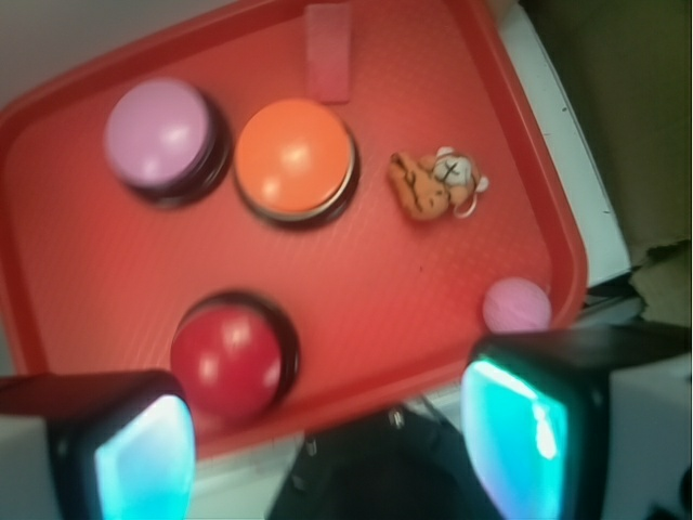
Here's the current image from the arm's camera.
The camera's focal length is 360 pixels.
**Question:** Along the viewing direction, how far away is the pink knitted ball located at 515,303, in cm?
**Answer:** Roughly 21.4 cm

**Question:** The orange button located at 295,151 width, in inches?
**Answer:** Roughly 2.9 in

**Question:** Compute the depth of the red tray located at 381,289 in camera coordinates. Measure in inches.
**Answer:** Roughly 9.8 in

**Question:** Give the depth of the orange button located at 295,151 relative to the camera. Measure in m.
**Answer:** Roughly 0.222 m

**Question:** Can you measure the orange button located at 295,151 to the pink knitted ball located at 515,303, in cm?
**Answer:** Roughly 16.5 cm

